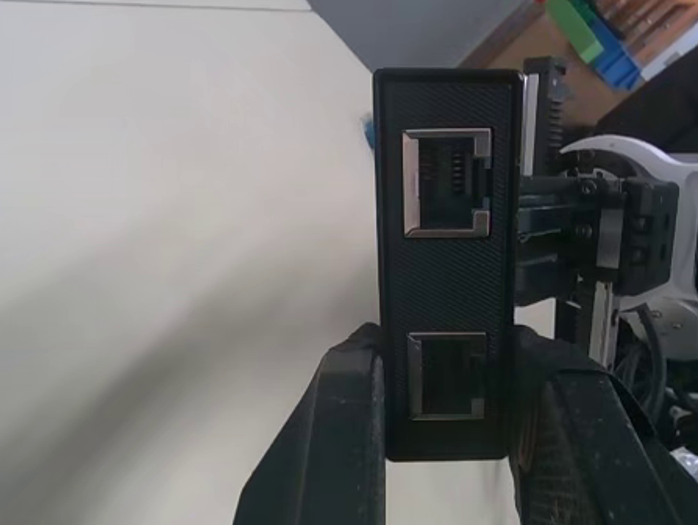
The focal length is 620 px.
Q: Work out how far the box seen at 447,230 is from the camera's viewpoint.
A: The box seen at 447,230 sits about 9.0cm away.
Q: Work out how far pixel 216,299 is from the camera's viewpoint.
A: Pixel 216,299 sits about 27.5cm away.
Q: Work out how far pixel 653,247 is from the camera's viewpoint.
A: Pixel 653,247 sits about 16.7cm away.
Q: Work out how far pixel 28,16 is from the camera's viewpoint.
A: Pixel 28,16 sits about 30.9cm away.
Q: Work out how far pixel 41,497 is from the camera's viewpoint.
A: Pixel 41,497 sits about 17.2cm away.
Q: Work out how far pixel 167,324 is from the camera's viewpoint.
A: Pixel 167,324 sits about 24.6cm away.
